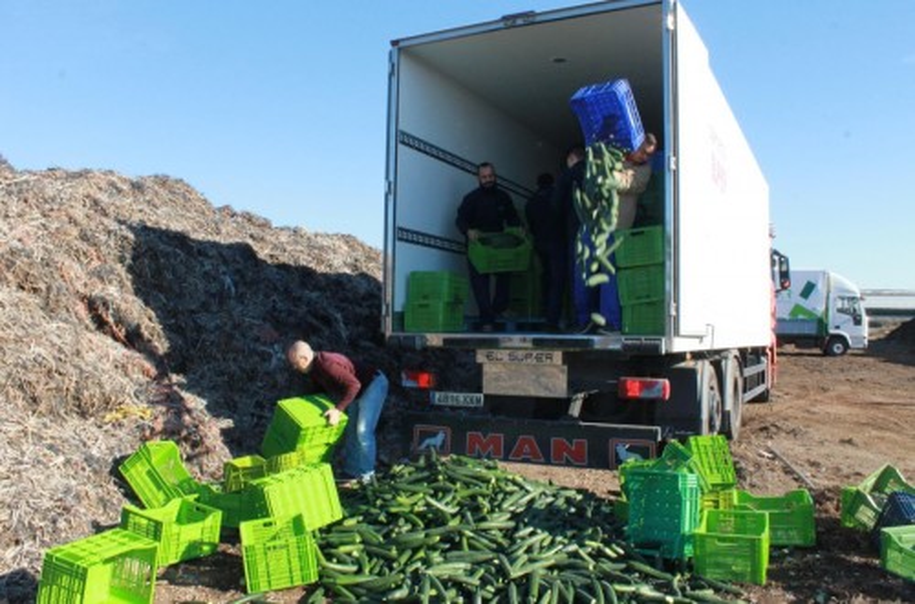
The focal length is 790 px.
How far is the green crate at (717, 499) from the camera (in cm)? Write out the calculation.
Edge pixels: (701, 499), (737, 499)
Physical span ≈ 24.7 cm
Span in pixels = 737 − 701 = 36 px
Distance from the camera = focal length × physical span / span in pixels = 790 × 24.7 / 36 = 542.0 cm
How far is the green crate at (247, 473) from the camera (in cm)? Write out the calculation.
Edge pixels: (223, 471), (267, 471)
Physical span ≈ 32.2 cm
Span in pixels = 267 − 223 = 44 px
Distance from the camera = focal length × physical span / span in pixels = 790 × 32.2 / 44 = 578.1 cm
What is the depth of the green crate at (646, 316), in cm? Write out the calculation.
Edge pixels: (622, 318), (665, 319)
Physical span ≈ 34.6 cm
Span in pixels = √((665 − 622)² + (319 − 318)²) = 43 px
Distance from the camera = focal length × physical span / span in pixels = 790 × 34.6 / 43 = 635.7 cm
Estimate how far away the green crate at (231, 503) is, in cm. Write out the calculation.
Edge pixels: (198, 499), (257, 509)
Physical span ≈ 39.3 cm
Span in pixels = √((257 − 198)² + (509 − 499)²) = 60 px
Distance from the camera = focal length × physical span / span in pixels = 790 × 39.3 / 60 = 517.4 cm
